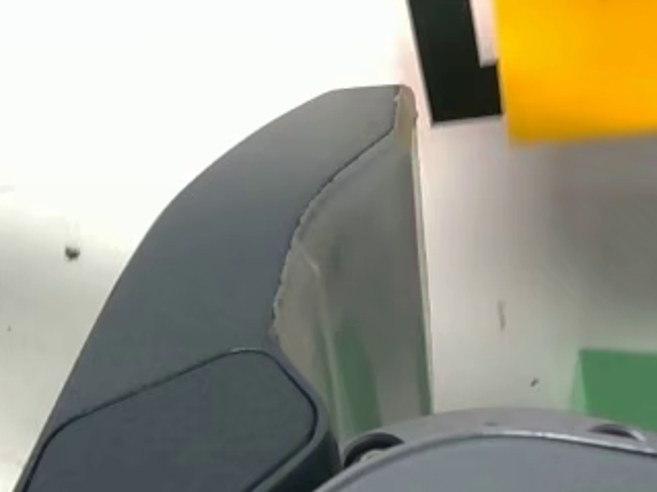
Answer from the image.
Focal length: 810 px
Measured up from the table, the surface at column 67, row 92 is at 0.0 centimetres.
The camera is 22.3 centimetres above the table.
